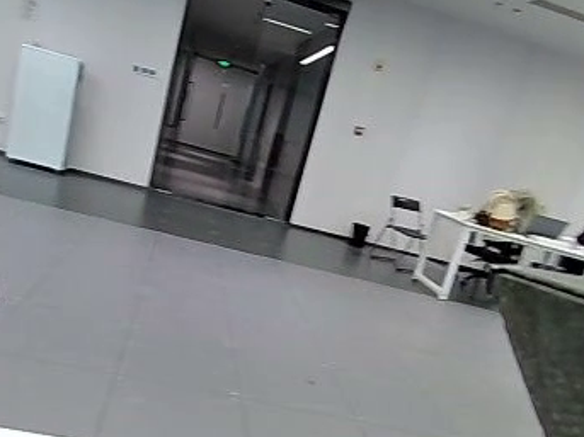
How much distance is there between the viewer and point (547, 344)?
7.9cm

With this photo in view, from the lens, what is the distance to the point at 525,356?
86mm

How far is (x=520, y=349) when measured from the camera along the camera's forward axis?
0.287 feet

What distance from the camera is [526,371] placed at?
8.5 centimetres

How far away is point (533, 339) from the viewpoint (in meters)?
0.083
